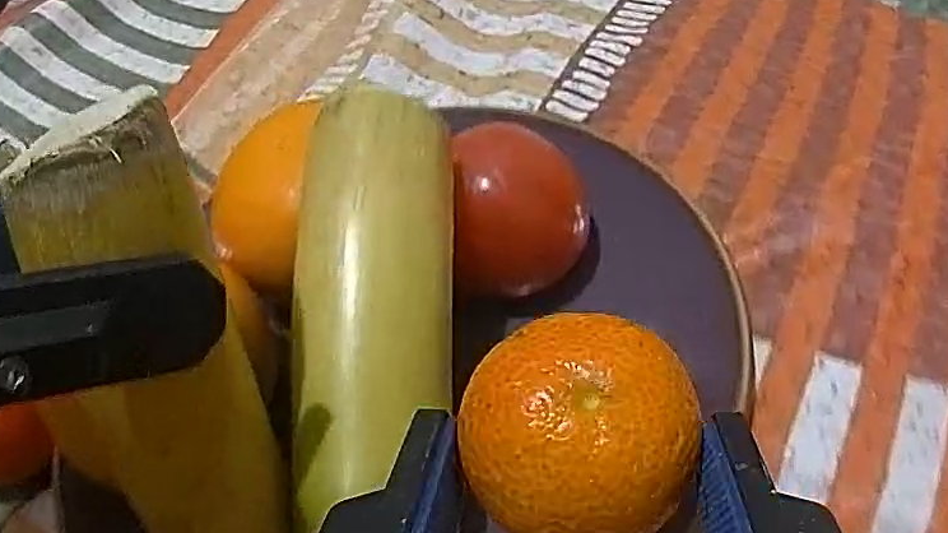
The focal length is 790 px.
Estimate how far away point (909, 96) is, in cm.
24.6
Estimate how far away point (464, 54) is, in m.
0.295
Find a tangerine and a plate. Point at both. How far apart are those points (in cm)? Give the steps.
Tangerine: at (577, 435), depth ~ 10.6 cm
Plate: at (723, 279), depth ~ 19.7 cm
Offset in the image plane ~ 4.1 cm
Depth offset = 19.7 - 10.6 = 9.1 cm
Distance = sqrt(offset in the image plane**2 + depth offset**2) = sqrt(4.1**2 + 9.1**2) = 10.0 cm
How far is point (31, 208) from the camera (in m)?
0.103
